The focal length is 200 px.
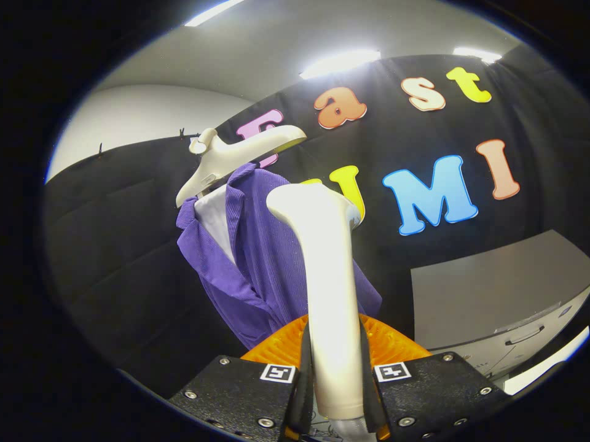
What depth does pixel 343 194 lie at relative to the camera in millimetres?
844

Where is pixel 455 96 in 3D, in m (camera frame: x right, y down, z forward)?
(0.659, -0.671, 0.502)

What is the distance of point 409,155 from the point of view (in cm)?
68.4

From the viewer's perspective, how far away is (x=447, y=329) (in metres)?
0.235

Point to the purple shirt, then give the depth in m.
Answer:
[260, 264], 0.333 m

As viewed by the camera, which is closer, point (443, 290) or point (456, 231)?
point (443, 290)

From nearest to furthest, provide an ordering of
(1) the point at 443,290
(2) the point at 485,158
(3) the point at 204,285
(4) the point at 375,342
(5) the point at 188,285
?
1. (4) the point at 375,342
2. (1) the point at 443,290
3. (3) the point at 204,285
4. (2) the point at 485,158
5. (5) the point at 188,285

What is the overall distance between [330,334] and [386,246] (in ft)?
2.628

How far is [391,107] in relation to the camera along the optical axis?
66.4cm

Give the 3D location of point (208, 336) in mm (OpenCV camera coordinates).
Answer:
(-469, 629, 772)

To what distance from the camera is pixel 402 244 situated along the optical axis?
0.765 m

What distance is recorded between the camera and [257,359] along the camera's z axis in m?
0.075

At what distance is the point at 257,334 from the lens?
1.315 feet

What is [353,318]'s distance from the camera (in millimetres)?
102

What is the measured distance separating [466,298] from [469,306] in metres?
0.030

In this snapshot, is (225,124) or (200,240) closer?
(200,240)

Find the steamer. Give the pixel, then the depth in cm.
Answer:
[327,288], 11.3 cm

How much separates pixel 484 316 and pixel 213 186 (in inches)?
24.17

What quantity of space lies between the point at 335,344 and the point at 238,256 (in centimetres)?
27.9
